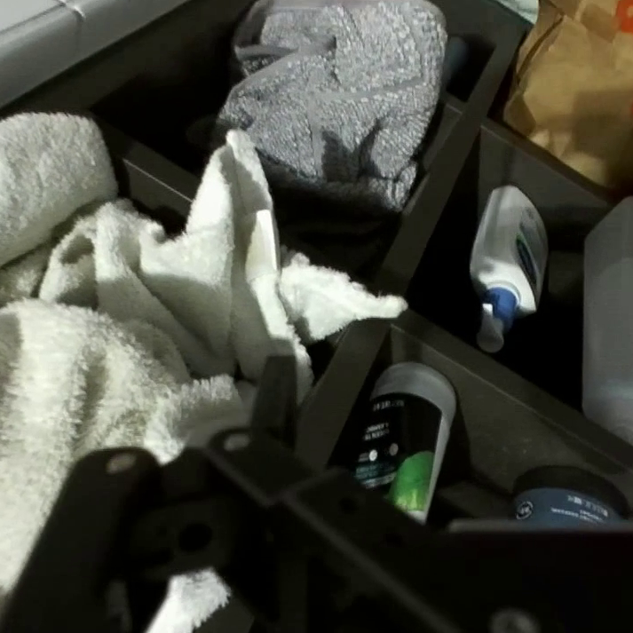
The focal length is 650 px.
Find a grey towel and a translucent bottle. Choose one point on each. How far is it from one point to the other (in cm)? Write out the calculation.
Grey towel: pixel (352, 99), depth ~ 47.5 cm
Translucent bottle: pixel (630, 305), depth ~ 46.9 cm
Difference across the image ~ 25.0 cm
Depth difference = 47.5 - 46.9 = 0.6 cm
Total distance = sqrt(difference across the image**2 + depth difference**2) = sqrt(25.0**2 + 0.6**2) = 25.0 cm
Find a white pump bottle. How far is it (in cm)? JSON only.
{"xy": [511, 243], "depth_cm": 51.9}
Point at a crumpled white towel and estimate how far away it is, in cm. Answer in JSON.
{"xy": [5, 375], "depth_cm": 24.1}
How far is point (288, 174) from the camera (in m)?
0.50
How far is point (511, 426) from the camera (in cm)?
37.0
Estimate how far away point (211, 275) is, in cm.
31.5
